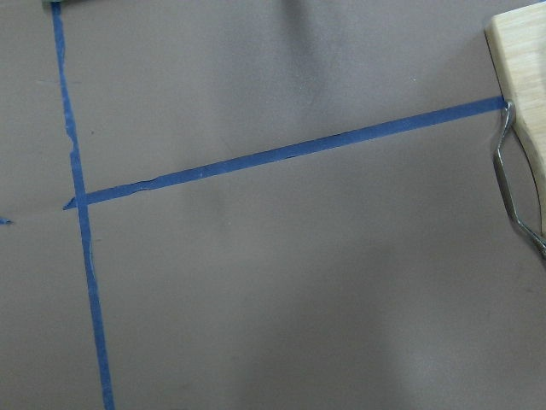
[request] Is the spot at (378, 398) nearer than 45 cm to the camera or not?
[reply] Yes
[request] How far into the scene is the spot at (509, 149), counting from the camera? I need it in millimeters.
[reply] 290 mm
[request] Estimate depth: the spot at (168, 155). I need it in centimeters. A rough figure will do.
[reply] 34 cm
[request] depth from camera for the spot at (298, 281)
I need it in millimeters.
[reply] 312 mm
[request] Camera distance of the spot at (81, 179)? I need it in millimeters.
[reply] 353 mm
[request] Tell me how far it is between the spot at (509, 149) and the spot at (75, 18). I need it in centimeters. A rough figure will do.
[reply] 39 cm
